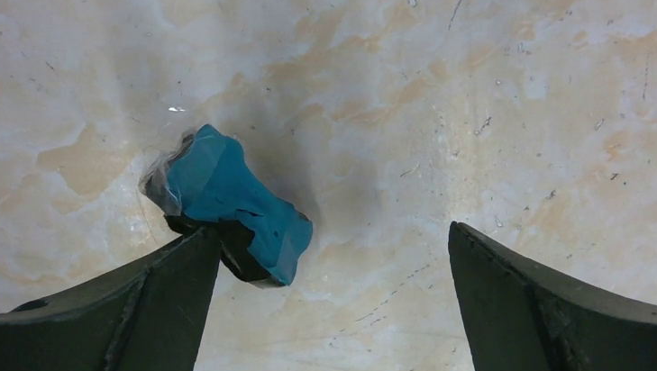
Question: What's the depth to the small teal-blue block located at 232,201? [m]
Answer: Around 0.137 metres.

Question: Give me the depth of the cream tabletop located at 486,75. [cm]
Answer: Around 18.6 centimetres.

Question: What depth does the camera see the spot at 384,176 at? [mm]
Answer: Around 192 millimetres.

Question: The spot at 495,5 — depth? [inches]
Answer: Around 7.1 inches.

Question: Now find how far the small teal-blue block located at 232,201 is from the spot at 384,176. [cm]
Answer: Around 8.3 centimetres.

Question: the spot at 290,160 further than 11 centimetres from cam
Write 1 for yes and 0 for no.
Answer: 1

